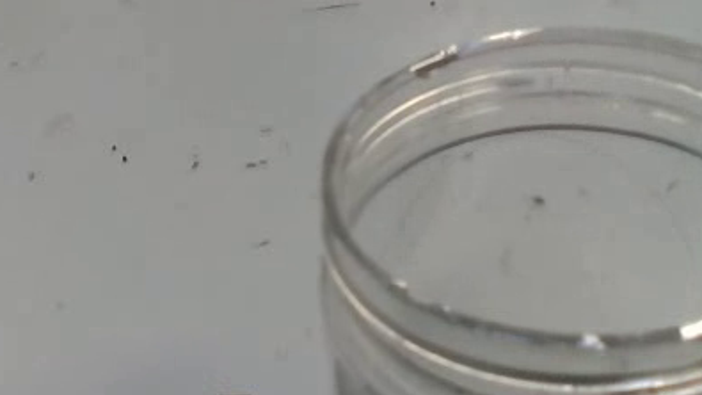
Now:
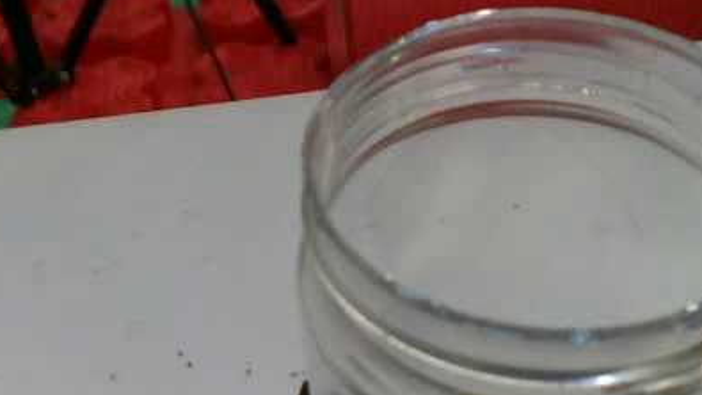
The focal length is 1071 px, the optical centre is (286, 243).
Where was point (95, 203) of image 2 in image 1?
out of view
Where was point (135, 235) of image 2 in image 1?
[66, 26]
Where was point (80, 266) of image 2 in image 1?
out of view
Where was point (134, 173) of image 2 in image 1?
out of view
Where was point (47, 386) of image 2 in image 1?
out of view
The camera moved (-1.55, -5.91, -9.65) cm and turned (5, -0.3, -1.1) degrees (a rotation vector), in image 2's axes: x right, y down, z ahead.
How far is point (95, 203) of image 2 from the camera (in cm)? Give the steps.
Same point in image 1: out of view, so can't triangulate
Estimated depth ≈ 68.3 cm
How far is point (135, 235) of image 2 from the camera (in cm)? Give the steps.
Same point in image 1: (66, 26)
Lens distortion: small
Without the rotation = (66, 26) rotated by (-5, 0.3, 1.1) degrees = (78, 118)
Shift in y = 118 - 235 = -117 px
Pixels from centre = 118 - 243 = -125 px
Depth = (focal length × move down - pixels from centre × move ahead) / shift = (1071 × (-5.91) - (-125) × (-9.65)) / (-117) = (-6329.61 - 1206.25) / (-117) = -7535.86 / (-117) = 64.4 cm
